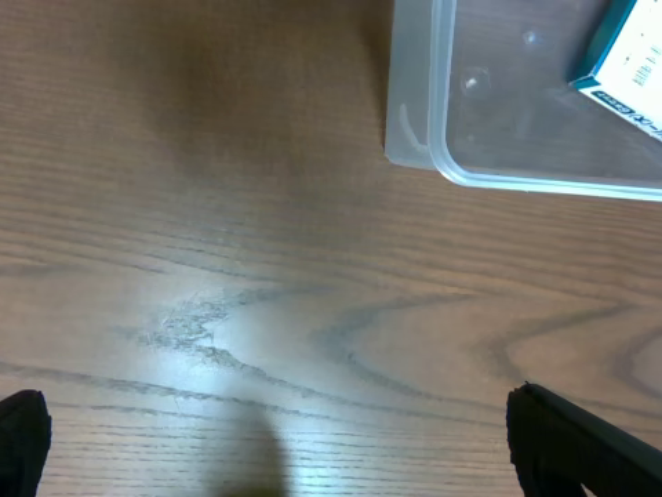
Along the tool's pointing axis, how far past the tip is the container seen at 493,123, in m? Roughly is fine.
Approx. 0.21 m.
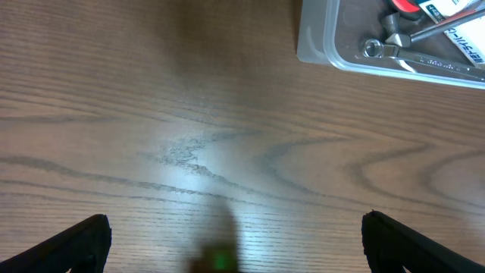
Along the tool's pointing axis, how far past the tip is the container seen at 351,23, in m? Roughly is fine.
Approx. 0.21 m.
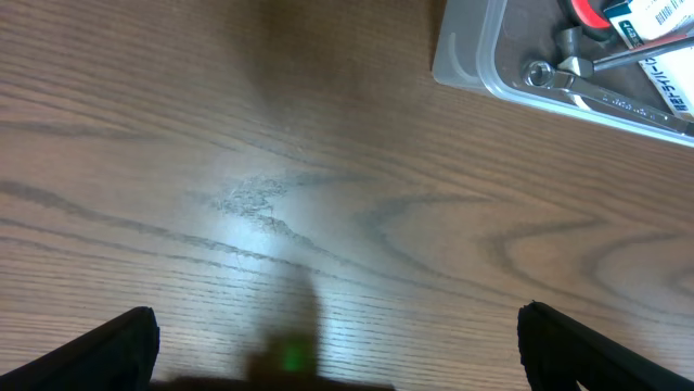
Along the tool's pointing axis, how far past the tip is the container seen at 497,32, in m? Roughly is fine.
Approx. 0.11 m.
